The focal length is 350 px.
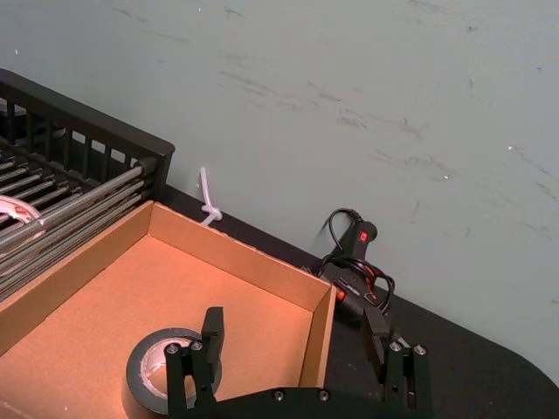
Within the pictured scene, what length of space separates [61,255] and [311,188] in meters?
0.254

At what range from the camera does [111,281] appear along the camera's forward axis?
0.287 meters

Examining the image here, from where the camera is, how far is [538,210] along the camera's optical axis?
348mm

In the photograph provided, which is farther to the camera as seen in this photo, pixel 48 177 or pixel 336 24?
pixel 48 177

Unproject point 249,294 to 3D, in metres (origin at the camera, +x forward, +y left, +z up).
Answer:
(0.332, 0.031, -0.077)

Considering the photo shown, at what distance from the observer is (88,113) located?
335mm

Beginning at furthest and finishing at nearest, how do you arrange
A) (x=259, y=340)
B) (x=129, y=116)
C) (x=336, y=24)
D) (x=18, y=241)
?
(x=129, y=116) > (x=336, y=24) > (x=259, y=340) > (x=18, y=241)

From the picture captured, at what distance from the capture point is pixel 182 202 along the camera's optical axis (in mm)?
424

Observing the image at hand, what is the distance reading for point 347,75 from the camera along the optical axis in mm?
343

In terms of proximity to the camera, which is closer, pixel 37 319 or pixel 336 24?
pixel 37 319

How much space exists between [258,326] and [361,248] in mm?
137

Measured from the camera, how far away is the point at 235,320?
0.982ft

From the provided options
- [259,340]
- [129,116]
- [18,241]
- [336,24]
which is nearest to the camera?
[18,241]

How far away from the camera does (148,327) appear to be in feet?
0.866

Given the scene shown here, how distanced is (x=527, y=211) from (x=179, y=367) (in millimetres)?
368

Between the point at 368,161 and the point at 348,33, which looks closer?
the point at 348,33

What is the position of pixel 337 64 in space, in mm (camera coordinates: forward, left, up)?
(341, -56, 150)

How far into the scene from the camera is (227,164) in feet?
1.370

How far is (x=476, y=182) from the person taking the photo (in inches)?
13.87

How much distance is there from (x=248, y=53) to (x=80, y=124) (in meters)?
0.181

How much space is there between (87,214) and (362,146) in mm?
267

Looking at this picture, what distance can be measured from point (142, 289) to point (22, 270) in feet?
0.311

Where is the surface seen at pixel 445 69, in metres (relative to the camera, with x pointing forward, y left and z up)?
(0.319, -0.154, 0.136)
